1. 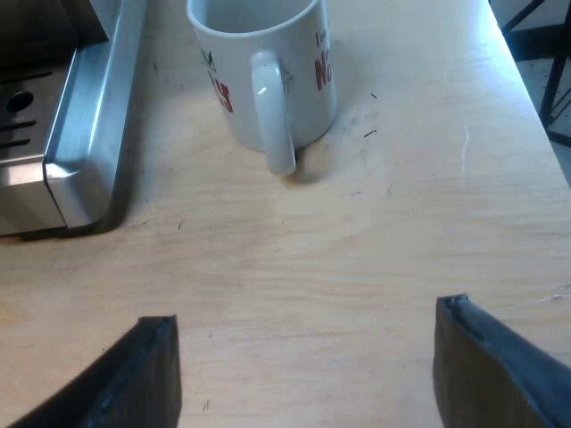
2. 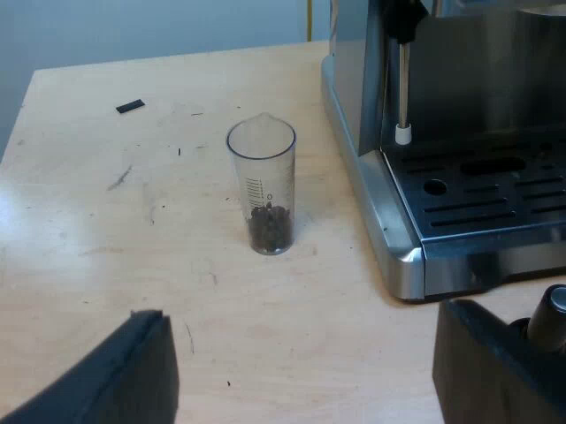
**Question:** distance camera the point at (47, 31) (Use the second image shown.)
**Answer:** 111 cm

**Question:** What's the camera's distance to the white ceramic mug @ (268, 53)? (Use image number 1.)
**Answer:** 30 cm

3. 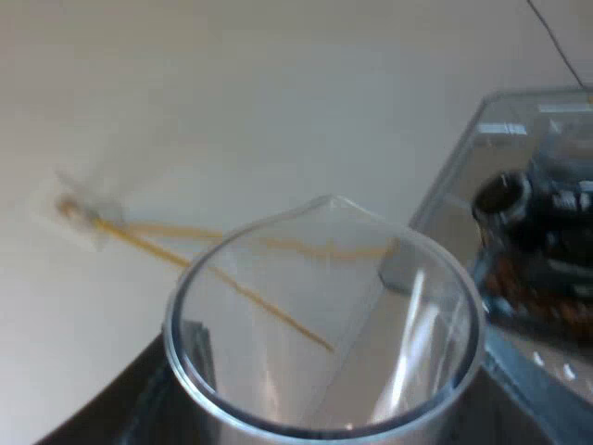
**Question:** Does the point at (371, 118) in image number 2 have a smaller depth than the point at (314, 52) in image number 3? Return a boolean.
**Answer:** true

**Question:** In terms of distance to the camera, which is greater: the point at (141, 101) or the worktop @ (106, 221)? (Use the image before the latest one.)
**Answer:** the point at (141, 101)

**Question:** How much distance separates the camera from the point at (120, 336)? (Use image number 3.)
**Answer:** 99 cm

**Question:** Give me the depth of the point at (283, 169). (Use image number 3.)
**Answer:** 103 cm

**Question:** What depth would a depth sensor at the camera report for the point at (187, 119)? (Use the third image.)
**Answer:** 96 cm

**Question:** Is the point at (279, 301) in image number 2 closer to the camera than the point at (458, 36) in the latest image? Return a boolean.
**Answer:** true

